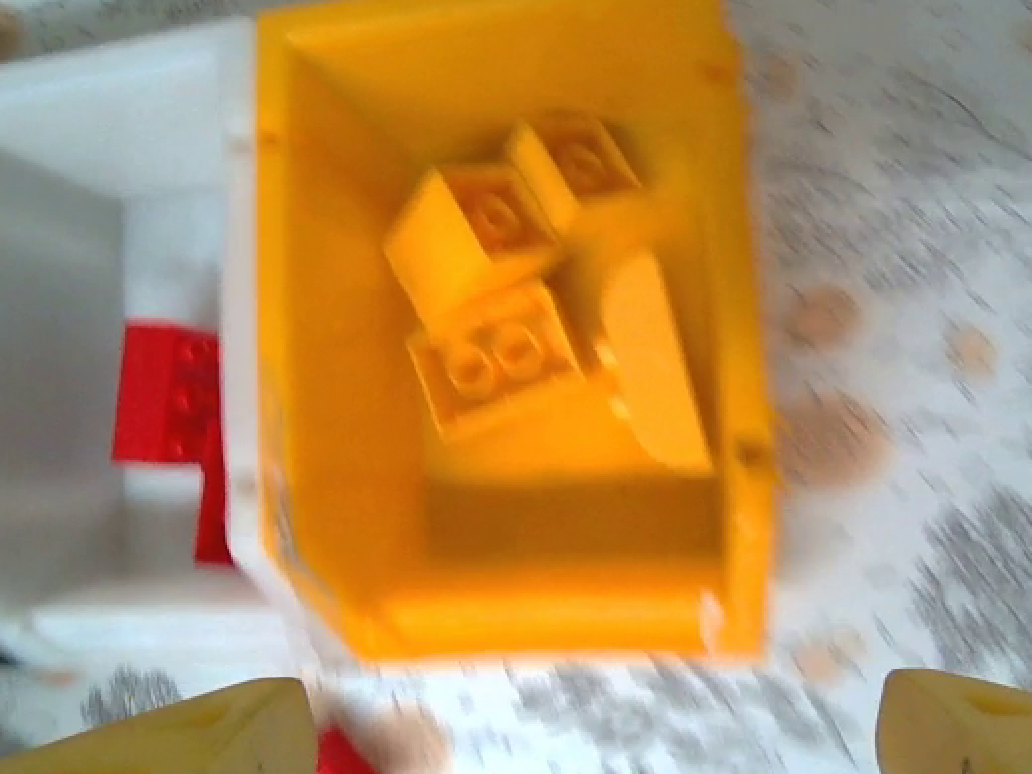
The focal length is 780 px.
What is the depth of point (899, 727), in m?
0.09
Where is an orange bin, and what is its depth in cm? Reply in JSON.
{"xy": [577, 504], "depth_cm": 25.3}
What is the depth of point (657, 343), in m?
0.22
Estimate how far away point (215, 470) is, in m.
0.26
